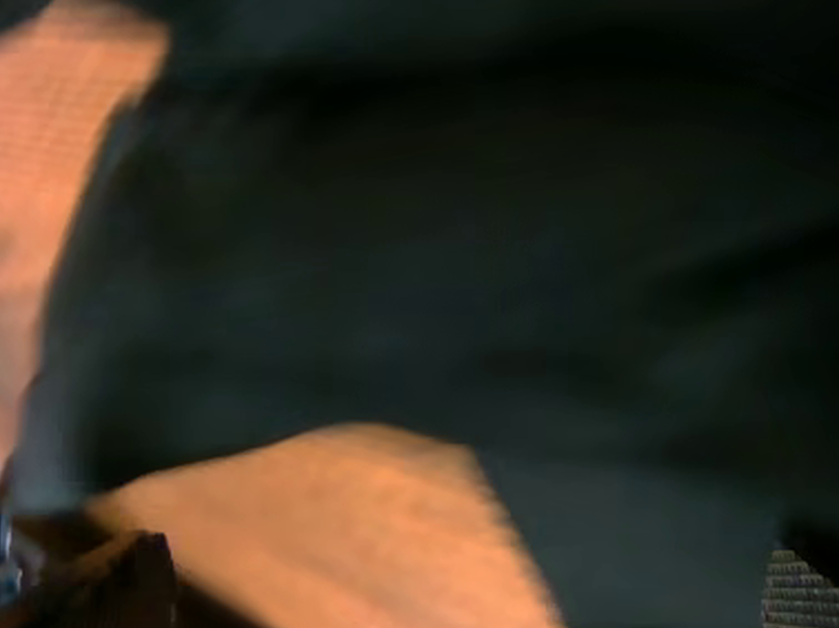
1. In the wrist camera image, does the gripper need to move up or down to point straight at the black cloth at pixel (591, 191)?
up
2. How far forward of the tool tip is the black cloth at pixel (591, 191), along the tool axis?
14 millimetres
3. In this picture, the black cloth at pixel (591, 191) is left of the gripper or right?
right
